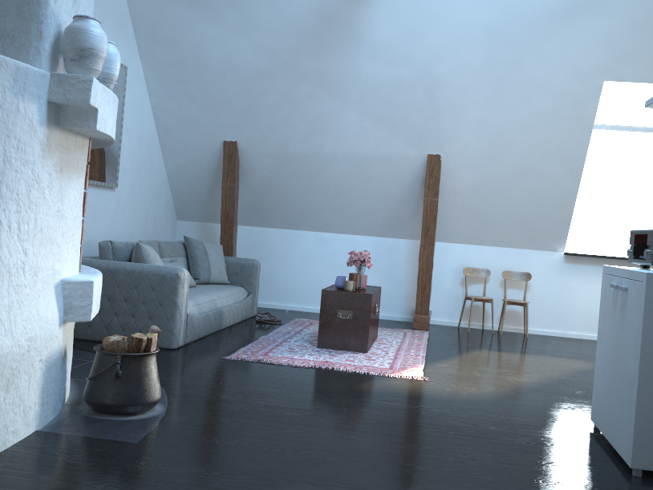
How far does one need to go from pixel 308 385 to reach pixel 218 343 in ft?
4.85

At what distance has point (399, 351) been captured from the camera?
6061 mm

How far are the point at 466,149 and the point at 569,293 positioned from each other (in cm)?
212

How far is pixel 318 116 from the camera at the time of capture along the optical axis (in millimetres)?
7360

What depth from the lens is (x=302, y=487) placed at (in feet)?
9.05

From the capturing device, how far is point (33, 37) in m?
3.18

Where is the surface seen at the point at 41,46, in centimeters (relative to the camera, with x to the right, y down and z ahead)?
(-127, -88, 319)

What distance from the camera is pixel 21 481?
261 centimetres

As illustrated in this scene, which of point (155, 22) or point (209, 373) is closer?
point (209, 373)

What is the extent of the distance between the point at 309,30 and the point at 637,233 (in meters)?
3.99

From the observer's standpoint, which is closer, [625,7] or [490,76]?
[625,7]

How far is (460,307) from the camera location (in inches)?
321

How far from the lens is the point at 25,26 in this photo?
3174 mm

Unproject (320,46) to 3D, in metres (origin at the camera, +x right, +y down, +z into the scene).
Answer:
(-0.06, -1.92, 6.83)

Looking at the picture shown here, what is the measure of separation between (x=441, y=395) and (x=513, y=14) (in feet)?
11.9

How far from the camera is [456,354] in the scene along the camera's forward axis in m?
6.20

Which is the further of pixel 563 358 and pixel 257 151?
pixel 257 151

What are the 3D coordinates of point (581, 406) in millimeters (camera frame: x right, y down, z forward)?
(1629, 1031, 4529)

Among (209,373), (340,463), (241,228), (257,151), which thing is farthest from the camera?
(241,228)

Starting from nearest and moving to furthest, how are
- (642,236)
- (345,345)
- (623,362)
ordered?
1. (623,362)
2. (642,236)
3. (345,345)

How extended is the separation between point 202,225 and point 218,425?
5.35 metres

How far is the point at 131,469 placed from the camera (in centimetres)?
281

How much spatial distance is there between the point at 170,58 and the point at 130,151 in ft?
3.37
